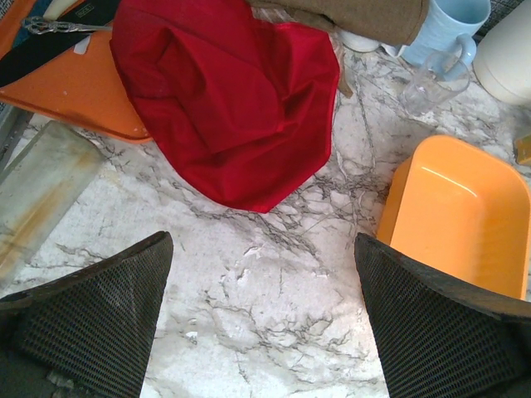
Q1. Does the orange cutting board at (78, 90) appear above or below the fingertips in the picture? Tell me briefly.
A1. In the picture, the orange cutting board at (78, 90) is above the fingertips.

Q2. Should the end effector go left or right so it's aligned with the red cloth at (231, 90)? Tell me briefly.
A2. That's left.

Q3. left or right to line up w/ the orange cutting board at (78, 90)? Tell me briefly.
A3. My answer: left.

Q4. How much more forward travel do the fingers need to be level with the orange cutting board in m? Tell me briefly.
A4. Approx. 0.261m.

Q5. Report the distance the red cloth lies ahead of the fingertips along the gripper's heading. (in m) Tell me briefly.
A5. The red cloth is 0.226m ahead.

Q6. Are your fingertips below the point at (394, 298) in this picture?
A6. No.

